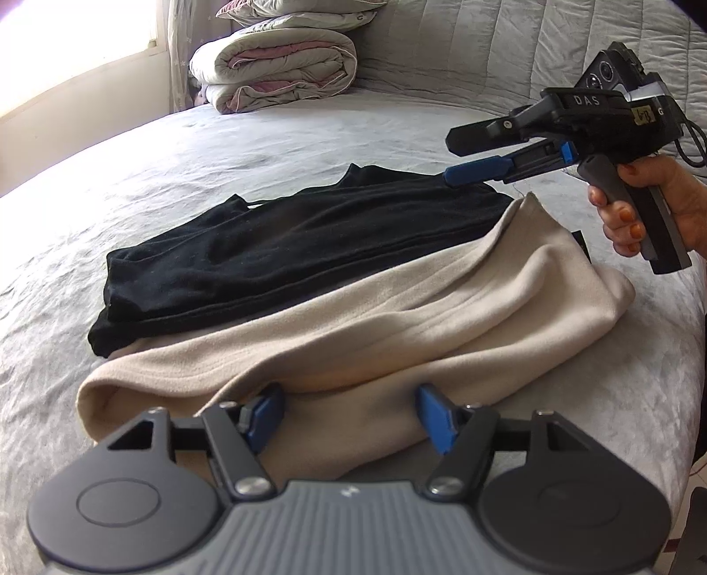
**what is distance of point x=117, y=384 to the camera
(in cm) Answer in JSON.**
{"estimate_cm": 11.9}

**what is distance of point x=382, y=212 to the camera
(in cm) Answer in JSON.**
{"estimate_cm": 28.4}

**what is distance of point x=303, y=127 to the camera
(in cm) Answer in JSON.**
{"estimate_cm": 59.5}

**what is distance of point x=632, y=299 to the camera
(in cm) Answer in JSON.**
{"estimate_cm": 18.7}

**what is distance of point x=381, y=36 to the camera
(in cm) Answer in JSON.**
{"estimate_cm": 87.1}

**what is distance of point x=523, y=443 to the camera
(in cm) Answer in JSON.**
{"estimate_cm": 8.0}

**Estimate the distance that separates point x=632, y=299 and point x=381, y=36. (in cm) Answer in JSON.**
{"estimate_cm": 119.3}

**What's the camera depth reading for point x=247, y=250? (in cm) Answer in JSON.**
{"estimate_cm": 25.1}

